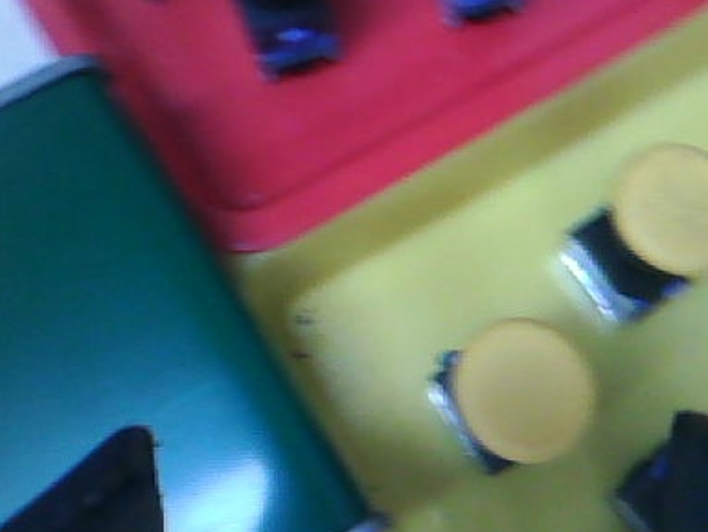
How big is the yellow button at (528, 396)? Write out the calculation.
Physical span ≈ 3.8 cm
Edges: (473, 341), (574, 443)
Apparent span = √((574 - 473)² + (443 - 341)²) = 144 px
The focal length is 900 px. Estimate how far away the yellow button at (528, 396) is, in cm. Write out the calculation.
Depth = focal length × physical span / apparent span = 900 × 3.8 / 144 = 23.8 cm
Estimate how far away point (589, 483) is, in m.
0.309
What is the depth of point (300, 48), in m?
0.319
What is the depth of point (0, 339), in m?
0.246
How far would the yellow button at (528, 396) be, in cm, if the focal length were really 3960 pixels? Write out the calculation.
Depth = focal length × physical span / apparent span = 3960 × 3.8 / 144 = 104.5 cm
